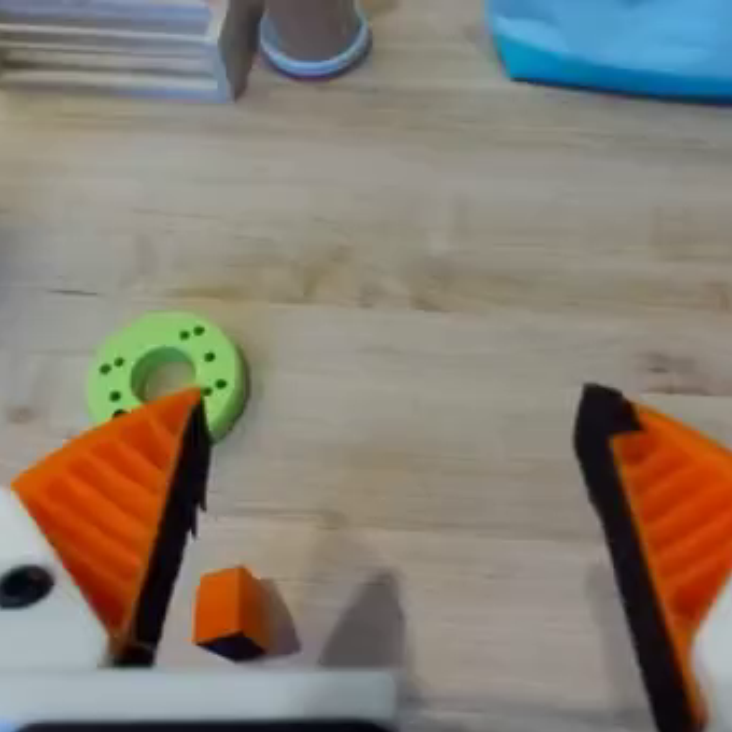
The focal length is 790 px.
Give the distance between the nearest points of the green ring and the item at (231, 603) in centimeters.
Around 7.8 centimetres.
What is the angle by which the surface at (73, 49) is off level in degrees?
Around 71°.
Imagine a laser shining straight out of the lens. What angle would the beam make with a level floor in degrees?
Around 64°.
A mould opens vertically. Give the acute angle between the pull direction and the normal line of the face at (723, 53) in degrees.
Around 59°.
